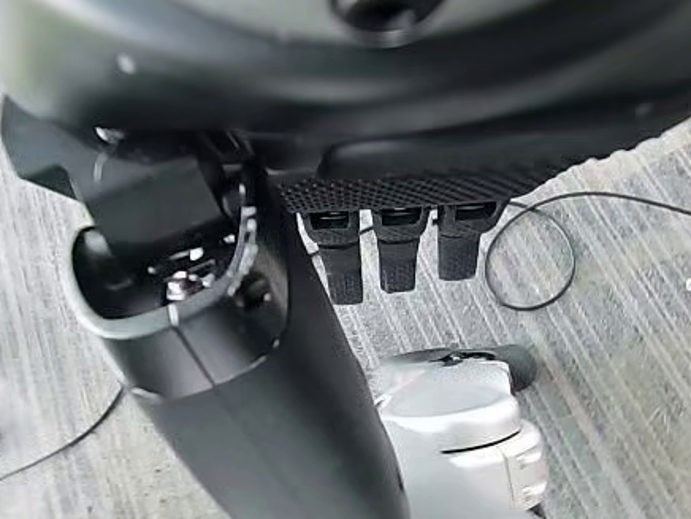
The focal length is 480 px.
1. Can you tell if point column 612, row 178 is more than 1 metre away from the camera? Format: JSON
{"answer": false}
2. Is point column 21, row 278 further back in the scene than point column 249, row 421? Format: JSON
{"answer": true}
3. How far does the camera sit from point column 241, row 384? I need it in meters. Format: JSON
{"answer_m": 0.071}
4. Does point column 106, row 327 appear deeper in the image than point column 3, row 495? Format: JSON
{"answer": false}
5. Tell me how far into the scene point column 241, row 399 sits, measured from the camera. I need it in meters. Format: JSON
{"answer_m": 0.072}
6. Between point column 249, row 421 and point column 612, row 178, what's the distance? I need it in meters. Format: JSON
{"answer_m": 0.707}
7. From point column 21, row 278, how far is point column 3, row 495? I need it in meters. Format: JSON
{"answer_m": 0.367}
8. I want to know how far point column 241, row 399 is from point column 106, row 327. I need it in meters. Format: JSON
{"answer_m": 0.022}
